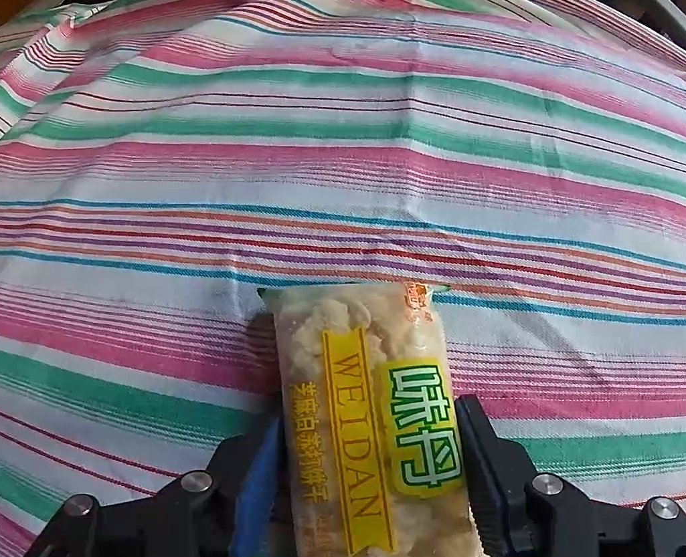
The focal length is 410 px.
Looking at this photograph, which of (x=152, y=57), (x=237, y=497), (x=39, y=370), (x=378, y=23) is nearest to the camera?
(x=237, y=497)

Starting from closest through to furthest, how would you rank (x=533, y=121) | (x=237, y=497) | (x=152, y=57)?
(x=237, y=497)
(x=533, y=121)
(x=152, y=57)

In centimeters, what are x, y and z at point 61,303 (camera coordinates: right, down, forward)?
(-11.6, 0.9, 14.1)

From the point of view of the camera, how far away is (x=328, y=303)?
11.9 cm

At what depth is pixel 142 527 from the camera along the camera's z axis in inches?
2.55

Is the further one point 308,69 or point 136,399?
point 308,69

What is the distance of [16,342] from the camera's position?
132 mm

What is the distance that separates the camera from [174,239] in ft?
0.507

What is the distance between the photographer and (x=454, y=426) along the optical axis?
0.320 ft

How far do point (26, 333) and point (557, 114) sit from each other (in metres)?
0.279

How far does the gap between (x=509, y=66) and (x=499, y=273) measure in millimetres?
154

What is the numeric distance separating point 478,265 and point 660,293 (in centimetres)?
8.4

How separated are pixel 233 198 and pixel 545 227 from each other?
0.129m

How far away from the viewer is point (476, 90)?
199 mm

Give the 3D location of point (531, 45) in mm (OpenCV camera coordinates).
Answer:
(127, -163, 230)

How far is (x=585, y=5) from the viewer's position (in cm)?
26.7

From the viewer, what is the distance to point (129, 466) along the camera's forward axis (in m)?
0.110

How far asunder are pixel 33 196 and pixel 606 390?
0.903ft

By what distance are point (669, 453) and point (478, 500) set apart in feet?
0.287

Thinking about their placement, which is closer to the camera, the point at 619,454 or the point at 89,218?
the point at 619,454

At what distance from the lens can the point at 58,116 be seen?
0.633 feet

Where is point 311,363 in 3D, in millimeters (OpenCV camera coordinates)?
(-9, 23, 110)

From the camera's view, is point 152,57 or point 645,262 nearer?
point 645,262
